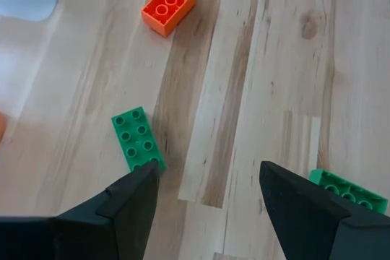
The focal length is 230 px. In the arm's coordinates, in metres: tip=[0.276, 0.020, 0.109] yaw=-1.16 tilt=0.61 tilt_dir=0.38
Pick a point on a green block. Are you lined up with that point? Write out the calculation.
Green block: at (138, 137)
Going straight down, the gripper lands at: (200, 184)
Gap right in the picture: about -0.059 m
Gap up in the picture: about 0.042 m
Picture right, in the arm's axes = (cos(yaw), sin(yaw)) = (cos(-1.16), sin(-1.16)) = (0.399, -0.917)
Picture up, in the arm's axes = (-sin(yaw), cos(yaw)) = (0.917, 0.399)
Move = gap right * picture right + gap up * picture up = -0.059 * (0.399, -0.917) + 0.042 * (0.917, 0.399) = (0.015, 0.071) m
New position = tip + move = (0.276, 0.020) + (0.015, 0.071) = (0.291, 0.091) m
Distance to move = sqrt(0.015^2 + 0.071^2) = 0.073 m
Lined up (within 0.02 m)? 0.073 >= 0.02, so no
